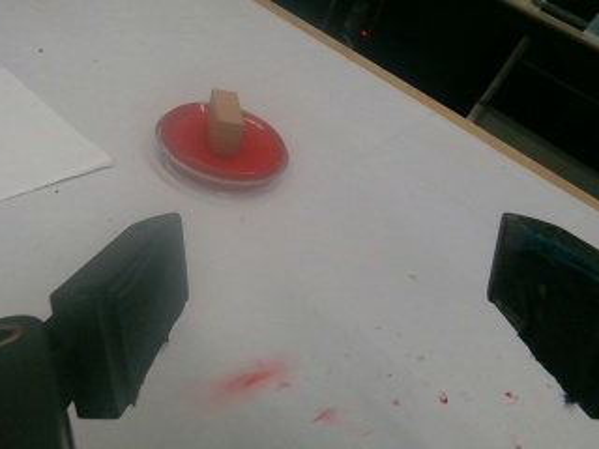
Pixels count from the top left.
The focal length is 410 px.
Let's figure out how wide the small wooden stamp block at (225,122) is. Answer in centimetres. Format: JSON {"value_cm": 1.8}
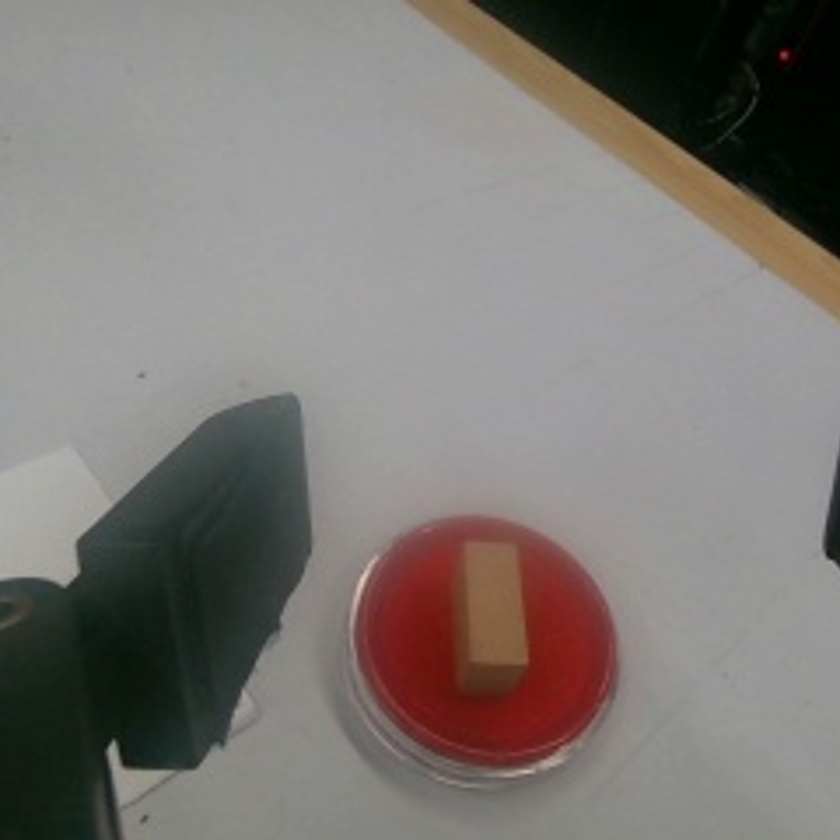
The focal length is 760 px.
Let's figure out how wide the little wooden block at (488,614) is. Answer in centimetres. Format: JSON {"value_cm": 1.9}
